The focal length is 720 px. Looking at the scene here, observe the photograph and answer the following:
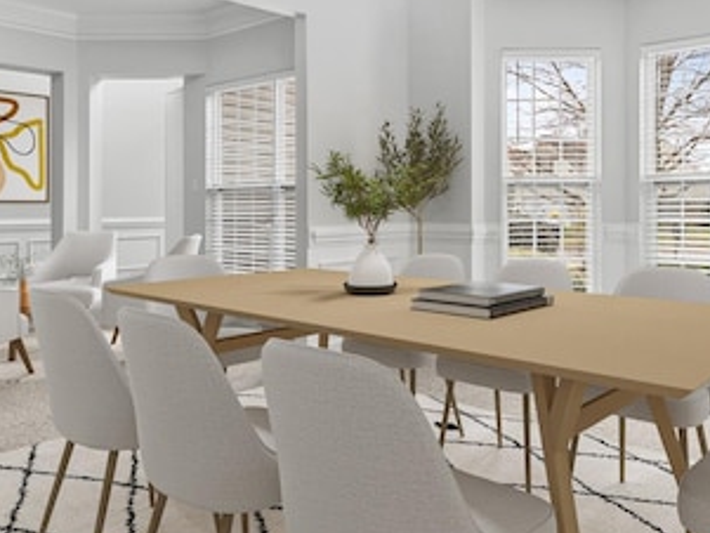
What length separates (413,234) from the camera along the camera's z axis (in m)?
5.71

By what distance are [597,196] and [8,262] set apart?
18.8 feet

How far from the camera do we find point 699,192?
200 inches

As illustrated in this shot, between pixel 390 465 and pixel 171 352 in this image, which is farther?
pixel 171 352

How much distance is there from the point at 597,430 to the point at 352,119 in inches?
113

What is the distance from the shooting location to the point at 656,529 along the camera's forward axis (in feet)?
7.98

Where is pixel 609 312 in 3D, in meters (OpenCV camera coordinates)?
(0.75, 0.13, 2.08)

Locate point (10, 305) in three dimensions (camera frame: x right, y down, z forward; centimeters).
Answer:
(-200, 21, 434)

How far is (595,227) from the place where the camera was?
5498mm

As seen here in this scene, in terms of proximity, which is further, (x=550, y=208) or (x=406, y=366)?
(x=550, y=208)

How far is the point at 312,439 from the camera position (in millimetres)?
1309

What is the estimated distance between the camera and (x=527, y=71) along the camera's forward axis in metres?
5.51

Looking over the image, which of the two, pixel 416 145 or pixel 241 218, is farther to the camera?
pixel 241 218

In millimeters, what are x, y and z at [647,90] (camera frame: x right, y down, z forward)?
(2243, -1348, 5254)

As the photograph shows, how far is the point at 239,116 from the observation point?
677 centimetres

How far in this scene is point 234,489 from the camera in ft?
5.44

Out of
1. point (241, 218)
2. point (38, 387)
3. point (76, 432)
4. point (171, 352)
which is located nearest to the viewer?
point (171, 352)

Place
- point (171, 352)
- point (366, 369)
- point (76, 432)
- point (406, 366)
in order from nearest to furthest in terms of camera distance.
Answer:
1. point (366, 369)
2. point (171, 352)
3. point (76, 432)
4. point (406, 366)

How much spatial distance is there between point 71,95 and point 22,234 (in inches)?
62.8

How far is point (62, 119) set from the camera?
696cm

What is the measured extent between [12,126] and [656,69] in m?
6.24

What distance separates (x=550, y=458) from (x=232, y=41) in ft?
19.4

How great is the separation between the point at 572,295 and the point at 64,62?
239 inches
